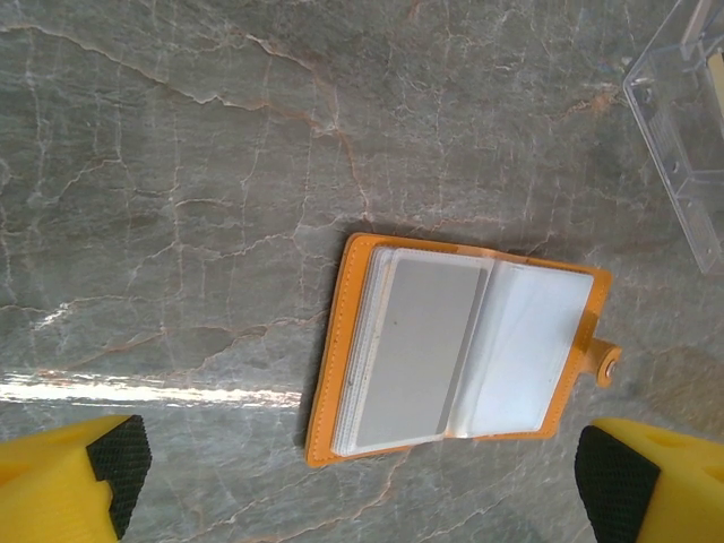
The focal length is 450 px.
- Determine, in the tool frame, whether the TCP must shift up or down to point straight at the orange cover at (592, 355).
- Down
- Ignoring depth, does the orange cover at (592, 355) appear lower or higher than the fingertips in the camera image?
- Higher
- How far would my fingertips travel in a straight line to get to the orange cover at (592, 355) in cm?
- Around 19.7 cm
